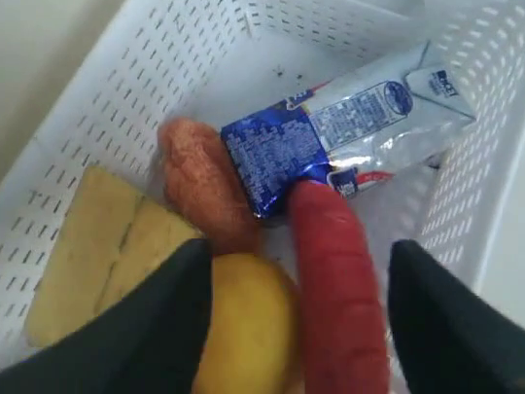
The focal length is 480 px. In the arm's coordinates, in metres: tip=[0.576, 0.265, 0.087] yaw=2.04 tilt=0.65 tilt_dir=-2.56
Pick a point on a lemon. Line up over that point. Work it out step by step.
Lemon: pixel (249, 357)
Spot straight below the gripper: (309, 278)
Error right in the picture ≈ -0.021 m
Error up in the picture ≈ -0.025 m
Picture right, in the arm's axes = (cos(yaw), sin(yaw)) = (cos(2.04), sin(2.04)) = (-0.452, 0.892)
Picture up, in the arm's axes = (-sin(yaw), cos(yaw)) = (-0.892, -0.452)
Move = error right × picture right + error up × picture up = -0.021 × (-0.452, 0.892) + (-0.025) × (-0.892, -0.452) = (0.032, -0.007) m
New position = tip + move = (0.576, 0.265) + (0.032, -0.007) = (0.608, 0.258) m
Length of the move = √(0.032² + (-0.007)²) = 0.033 m
Lined up before the move (within 0.02 m)? 0.033 ≥ 0.02, so no
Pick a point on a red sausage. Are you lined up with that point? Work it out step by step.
Red sausage: pixel (351, 305)
Spot straight below the gripper: (309, 278)
Error right in the picture ≈ 0.013 m
Error up in the picture ≈ -0.008 m
Picture right, in the arm's axes = (cos(yaw), sin(yaw)) = (cos(2.04), sin(2.04)) = (-0.452, 0.892)
Picture up, in the arm's axes = (-sin(yaw), cos(yaw)) = (-0.892, -0.452)
Move = error right × picture right + error up × picture up = 0.013 × (-0.452, 0.892) + (-0.008) × (-0.892, -0.452) = (0.001, 0.015) m
New position = tip + move = (0.576, 0.265) + (0.001, 0.015) = (0.577, 0.280) m
Length of the move = √(0.001² + 0.015²) = 0.015 m
Lined up (within 0.02 m)? 0.015 < 0.02, so yes
